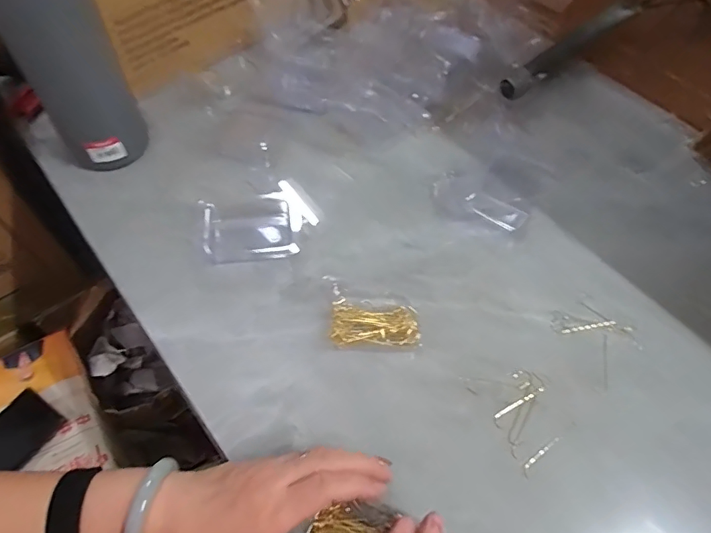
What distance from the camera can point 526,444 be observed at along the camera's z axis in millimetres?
367

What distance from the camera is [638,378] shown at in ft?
1.301

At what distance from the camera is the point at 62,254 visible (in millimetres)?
712

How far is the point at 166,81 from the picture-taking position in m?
0.581

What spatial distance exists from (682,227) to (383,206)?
0.284 meters

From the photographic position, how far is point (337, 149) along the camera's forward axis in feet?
1.763

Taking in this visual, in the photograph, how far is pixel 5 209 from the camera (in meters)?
0.618

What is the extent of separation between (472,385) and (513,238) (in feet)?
0.519

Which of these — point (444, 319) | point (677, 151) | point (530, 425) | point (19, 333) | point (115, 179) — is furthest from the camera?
point (19, 333)

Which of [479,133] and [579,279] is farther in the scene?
[479,133]

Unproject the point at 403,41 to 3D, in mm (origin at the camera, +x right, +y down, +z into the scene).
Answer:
(53, -256, 575)

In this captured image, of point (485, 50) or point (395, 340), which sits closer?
point (395, 340)

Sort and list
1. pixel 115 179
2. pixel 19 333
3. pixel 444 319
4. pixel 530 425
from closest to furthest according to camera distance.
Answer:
pixel 530 425 → pixel 444 319 → pixel 115 179 → pixel 19 333

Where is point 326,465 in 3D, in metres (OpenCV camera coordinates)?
(-0.019, 0.127, 0.297)

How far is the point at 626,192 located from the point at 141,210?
0.493 metres

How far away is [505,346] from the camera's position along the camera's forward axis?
415mm

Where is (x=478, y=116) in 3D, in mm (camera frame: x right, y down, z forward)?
(137, -167, 565)

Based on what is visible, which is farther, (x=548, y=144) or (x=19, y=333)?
(x=19, y=333)

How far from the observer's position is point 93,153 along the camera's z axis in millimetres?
480

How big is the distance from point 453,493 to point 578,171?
361 mm

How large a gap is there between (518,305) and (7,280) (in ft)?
2.315

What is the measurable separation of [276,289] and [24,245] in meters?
0.473

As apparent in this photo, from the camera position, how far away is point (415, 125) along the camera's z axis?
55.6cm
